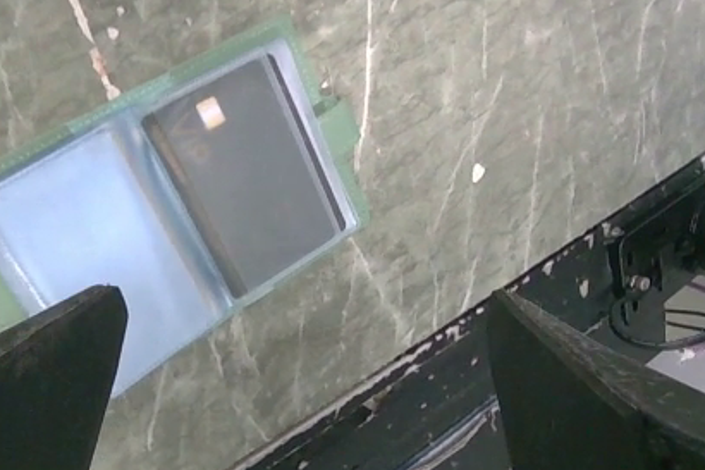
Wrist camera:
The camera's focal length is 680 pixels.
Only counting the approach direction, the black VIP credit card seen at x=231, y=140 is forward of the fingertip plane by 11.6 centimetres.
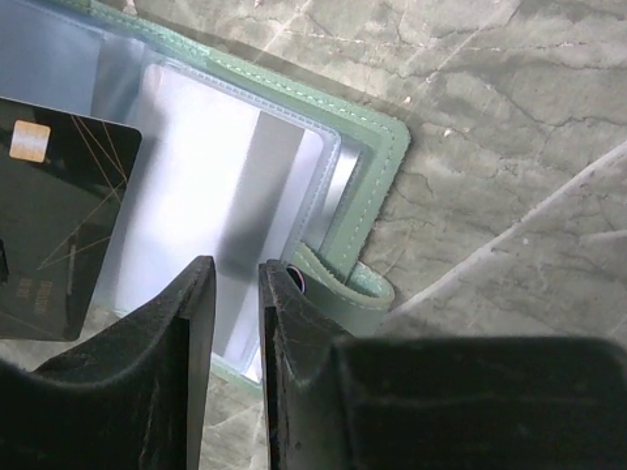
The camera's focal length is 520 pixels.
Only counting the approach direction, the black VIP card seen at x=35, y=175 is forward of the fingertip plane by 1.2 centimetres.
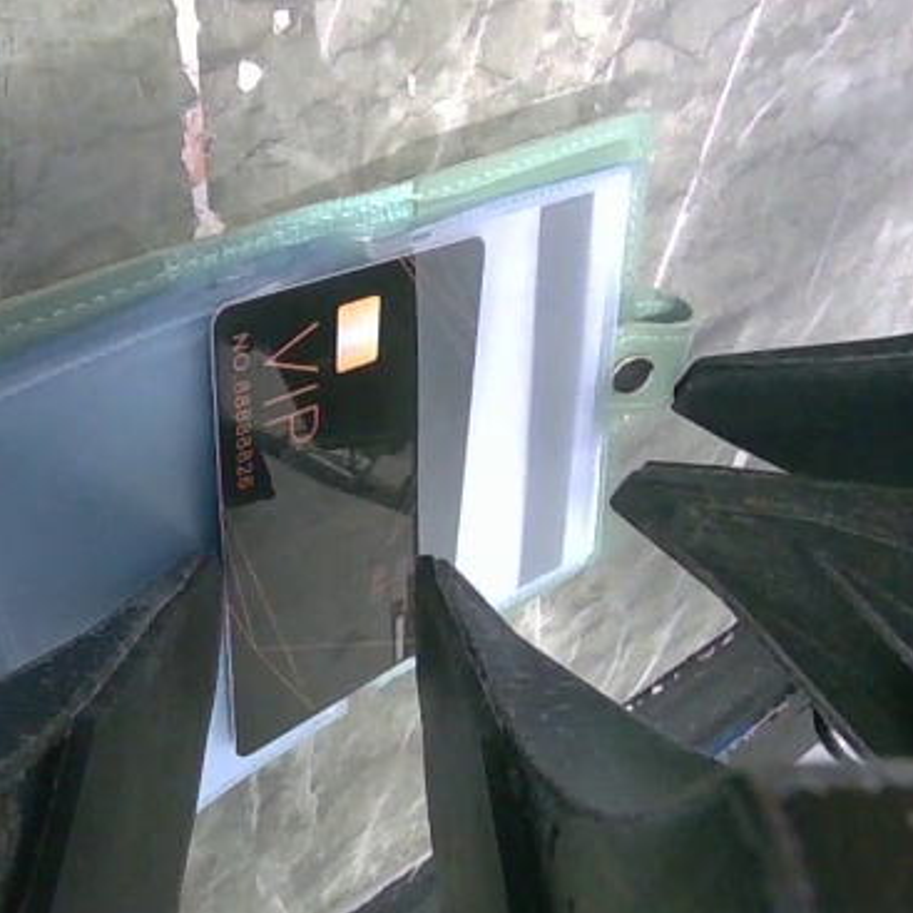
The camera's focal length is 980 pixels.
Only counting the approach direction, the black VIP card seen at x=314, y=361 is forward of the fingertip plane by 2.4 centimetres.
